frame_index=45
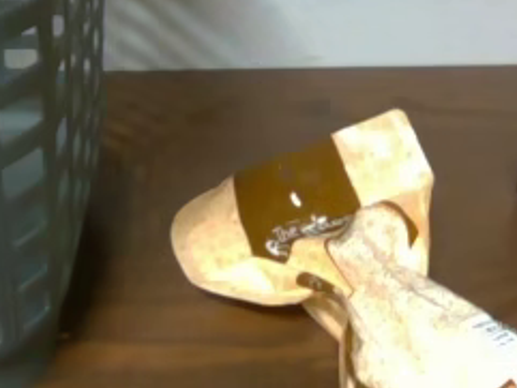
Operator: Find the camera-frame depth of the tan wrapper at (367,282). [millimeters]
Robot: 310 millimetres
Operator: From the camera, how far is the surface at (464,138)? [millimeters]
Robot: 522 millimetres
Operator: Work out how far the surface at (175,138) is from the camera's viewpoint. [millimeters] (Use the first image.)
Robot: 512 millimetres
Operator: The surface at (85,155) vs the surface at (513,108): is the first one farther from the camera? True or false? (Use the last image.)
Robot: False
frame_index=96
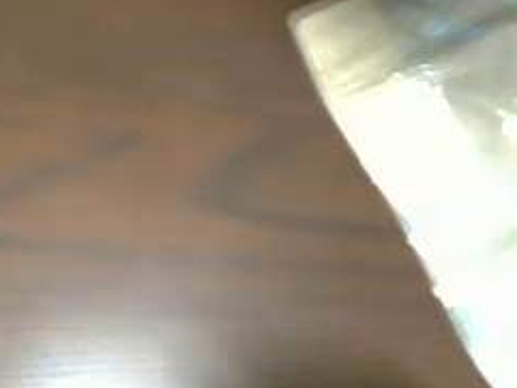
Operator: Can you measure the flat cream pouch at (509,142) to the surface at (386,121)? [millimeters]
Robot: 60 millimetres
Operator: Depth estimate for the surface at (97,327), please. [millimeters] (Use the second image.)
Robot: 366 millimetres
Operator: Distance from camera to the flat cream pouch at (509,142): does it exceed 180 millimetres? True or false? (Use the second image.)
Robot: True
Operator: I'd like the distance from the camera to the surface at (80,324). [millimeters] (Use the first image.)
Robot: 348 millimetres
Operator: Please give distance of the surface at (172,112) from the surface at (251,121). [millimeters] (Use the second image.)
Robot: 43 millimetres
